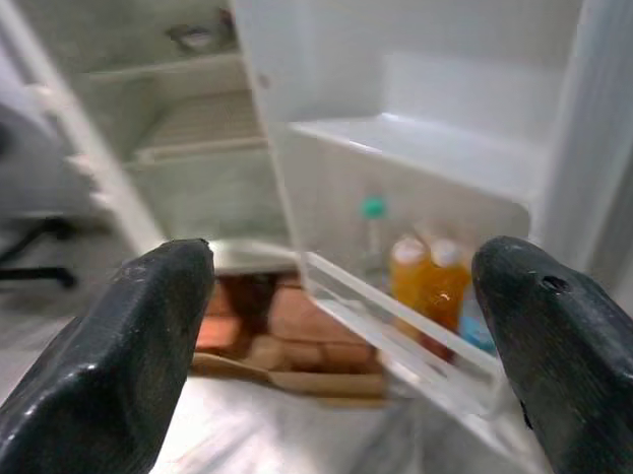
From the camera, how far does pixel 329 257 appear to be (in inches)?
25.04

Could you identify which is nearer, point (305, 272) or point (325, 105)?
point (325, 105)

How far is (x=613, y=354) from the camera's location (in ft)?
0.190

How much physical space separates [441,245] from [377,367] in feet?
1.473

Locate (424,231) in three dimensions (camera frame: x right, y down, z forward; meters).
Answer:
(0.134, -0.006, 0.513)

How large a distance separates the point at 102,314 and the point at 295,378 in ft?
2.814

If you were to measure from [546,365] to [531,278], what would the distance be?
0.016 metres

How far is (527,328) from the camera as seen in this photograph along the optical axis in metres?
0.077

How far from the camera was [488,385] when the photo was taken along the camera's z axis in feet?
1.611

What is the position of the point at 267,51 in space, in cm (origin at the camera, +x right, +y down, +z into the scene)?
(-5.5, -20.9, 46.1)

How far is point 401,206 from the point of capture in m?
0.518

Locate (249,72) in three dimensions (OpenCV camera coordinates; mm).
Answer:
(-76, -187, 467)

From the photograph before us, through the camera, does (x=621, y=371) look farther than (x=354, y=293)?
No

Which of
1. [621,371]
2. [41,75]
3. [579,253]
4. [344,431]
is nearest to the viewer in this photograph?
[621,371]

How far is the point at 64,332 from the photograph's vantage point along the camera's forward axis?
0.063 m

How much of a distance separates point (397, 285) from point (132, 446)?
49.7 centimetres

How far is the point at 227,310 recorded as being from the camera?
0.968m

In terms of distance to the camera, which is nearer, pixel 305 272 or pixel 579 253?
pixel 579 253

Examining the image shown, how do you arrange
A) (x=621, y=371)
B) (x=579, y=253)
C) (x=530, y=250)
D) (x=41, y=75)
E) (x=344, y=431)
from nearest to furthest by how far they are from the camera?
1. (x=621, y=371)
2. (x=530, y=250)
3. (x=579, y=253)
4. (x=41, y=75)
5. (x=344, y=431)

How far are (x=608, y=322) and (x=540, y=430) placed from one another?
2.6cm

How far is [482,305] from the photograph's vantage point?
0.099 m

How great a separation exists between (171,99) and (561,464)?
986 mm

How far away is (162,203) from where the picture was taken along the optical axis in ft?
2.868
